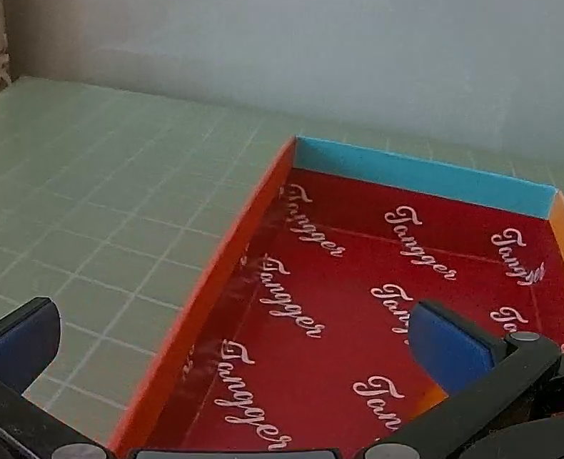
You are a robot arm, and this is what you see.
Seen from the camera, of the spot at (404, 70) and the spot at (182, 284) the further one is the spot at (404, 70).
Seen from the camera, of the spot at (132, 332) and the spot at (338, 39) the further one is the spot at (338, 39).
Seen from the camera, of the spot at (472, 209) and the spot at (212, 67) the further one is the spot at (212, 67).
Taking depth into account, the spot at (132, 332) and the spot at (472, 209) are 206mm apart.
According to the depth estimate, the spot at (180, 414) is 191mm from the camera.
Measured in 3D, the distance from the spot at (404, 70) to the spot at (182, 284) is 311mm.
